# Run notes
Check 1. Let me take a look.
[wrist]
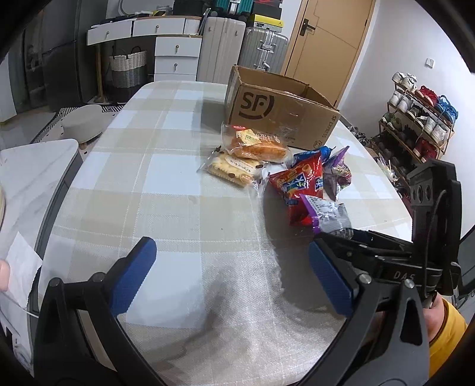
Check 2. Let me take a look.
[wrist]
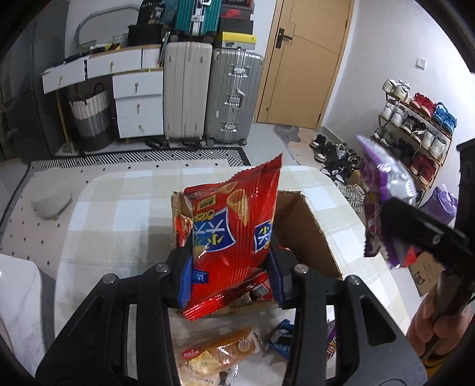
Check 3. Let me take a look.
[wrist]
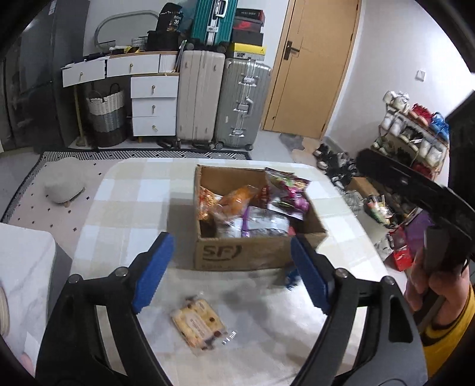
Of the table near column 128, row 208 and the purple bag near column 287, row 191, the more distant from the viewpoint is the table.
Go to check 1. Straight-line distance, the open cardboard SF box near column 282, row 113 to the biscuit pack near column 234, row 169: 0.17 m.
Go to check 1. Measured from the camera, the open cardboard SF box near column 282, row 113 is 0.35 m away.
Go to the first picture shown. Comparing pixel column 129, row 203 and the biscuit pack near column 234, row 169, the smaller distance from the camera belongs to pixel column 129, row 203.
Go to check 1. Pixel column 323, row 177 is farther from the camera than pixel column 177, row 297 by 0.18 m.
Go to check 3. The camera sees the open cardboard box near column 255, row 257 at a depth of 0.32 m.
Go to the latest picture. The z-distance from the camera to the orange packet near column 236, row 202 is 0.36 m.
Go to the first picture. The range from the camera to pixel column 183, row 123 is 0.40 m.
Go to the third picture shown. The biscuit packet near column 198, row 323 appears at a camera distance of 0.24 m.
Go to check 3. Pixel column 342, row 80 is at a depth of 2.12 m.
